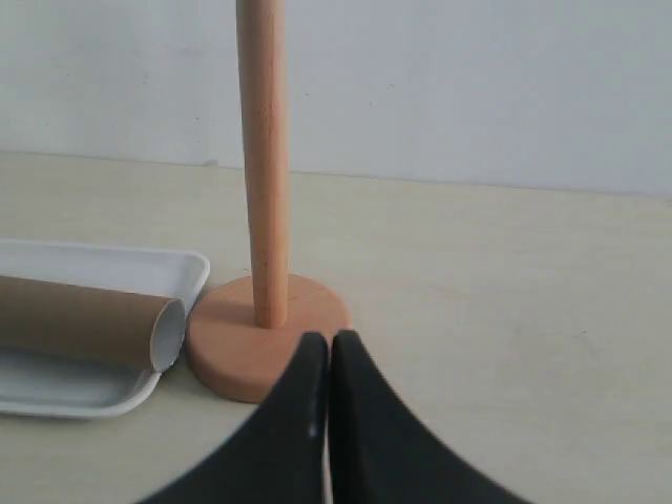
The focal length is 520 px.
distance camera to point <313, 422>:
8.0 centimeters
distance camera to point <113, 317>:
34.2 centimeters
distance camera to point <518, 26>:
57.4 centimeters
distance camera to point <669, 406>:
36.3 centimeters
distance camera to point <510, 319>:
44.2 centimeters
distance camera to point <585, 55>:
58.3 centimeters
